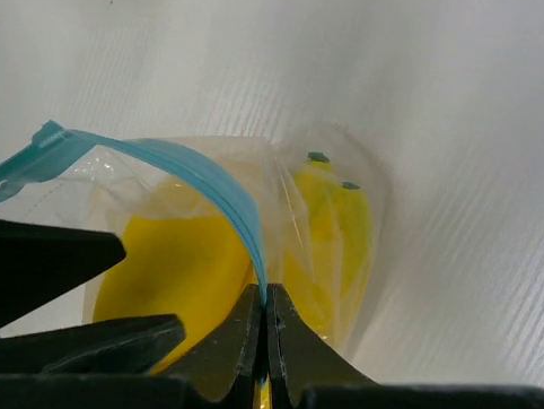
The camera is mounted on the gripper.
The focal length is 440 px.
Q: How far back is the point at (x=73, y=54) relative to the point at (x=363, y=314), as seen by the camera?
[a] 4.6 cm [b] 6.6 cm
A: b
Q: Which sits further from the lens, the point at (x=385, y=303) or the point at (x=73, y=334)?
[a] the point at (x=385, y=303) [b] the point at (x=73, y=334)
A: a
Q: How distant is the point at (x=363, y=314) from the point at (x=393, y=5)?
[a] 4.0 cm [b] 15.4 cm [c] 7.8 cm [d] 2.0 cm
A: b
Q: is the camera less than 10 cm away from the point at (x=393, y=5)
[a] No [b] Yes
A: a
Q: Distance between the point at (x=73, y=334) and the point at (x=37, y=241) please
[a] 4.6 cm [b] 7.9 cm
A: a
